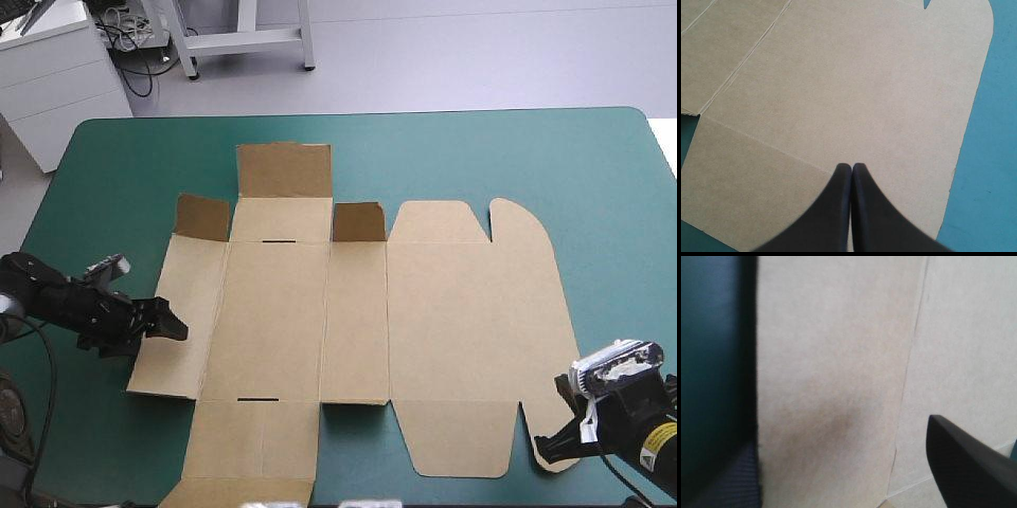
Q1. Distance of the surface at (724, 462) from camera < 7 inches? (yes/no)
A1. yes

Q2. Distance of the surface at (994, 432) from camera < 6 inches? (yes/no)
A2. no

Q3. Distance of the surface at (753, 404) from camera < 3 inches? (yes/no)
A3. no

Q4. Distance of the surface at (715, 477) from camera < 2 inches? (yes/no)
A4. no

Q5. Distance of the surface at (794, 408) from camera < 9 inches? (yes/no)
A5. yes

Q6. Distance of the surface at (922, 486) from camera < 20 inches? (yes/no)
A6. yes

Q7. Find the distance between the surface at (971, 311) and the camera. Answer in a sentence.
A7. Measured from the camera, the surface at (971, 311) is 7.2 inches away.

